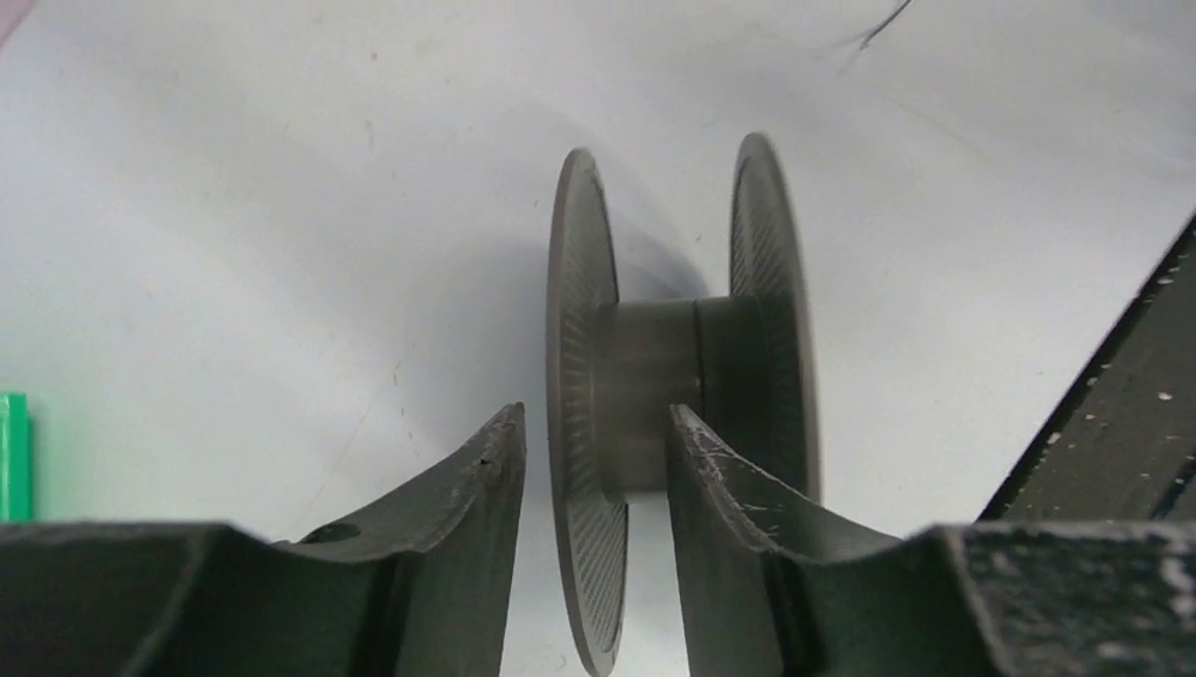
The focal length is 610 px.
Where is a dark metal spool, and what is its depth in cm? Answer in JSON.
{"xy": [711, 356], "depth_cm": 19.8}
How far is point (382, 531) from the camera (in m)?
0.072
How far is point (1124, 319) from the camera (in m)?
0.319
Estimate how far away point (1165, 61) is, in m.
0.334
